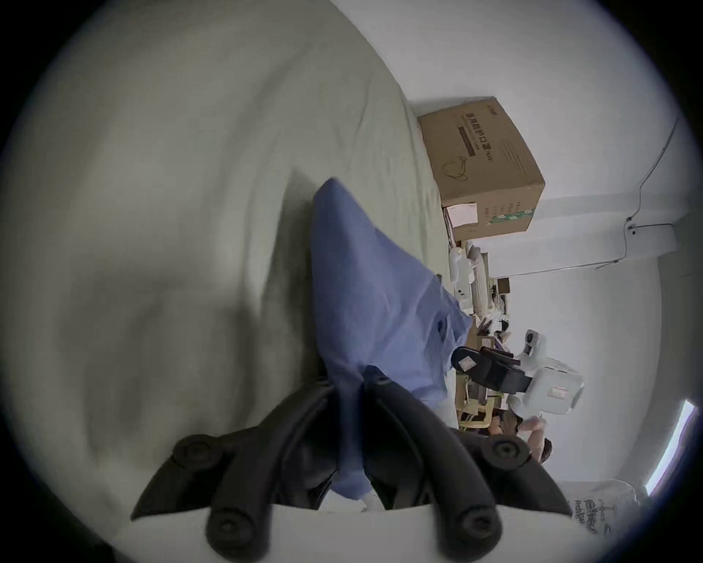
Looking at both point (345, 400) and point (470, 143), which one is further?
point (470, 143)

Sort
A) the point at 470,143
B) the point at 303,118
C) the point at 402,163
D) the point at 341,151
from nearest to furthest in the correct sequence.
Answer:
the point at 303,118 < the point at 341,151 < the point at 402,163 < the point at 470,143

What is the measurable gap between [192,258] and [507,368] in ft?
1.049

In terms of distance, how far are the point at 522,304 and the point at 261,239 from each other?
3384mm

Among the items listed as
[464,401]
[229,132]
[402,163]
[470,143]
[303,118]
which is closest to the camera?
[229,132]

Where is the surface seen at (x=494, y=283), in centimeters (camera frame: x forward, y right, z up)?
(253.7, 203.9, -0.9)

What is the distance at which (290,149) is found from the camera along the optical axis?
112 mm

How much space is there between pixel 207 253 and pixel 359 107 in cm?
25.7

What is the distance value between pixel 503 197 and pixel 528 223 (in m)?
0.375

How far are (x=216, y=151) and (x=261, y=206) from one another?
0.125ft

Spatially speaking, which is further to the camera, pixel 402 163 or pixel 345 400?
pixel 402 163

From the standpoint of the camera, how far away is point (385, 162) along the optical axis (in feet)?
0.828

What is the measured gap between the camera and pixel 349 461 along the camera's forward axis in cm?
7.2

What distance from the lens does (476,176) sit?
27.95 inches

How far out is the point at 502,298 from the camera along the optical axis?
100.41 inches

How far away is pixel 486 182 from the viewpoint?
2.244ft

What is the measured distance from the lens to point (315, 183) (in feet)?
0.432

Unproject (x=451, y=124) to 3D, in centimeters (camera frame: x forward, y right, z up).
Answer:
(78.5, 51.0, 80.6)

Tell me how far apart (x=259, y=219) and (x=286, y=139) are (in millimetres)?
62

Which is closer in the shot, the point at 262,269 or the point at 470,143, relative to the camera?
the point at 262,269

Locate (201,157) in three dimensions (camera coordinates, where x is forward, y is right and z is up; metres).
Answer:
(0.065, -0.066, 0.055)

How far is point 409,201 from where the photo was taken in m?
0.324

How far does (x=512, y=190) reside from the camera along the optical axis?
0.629m
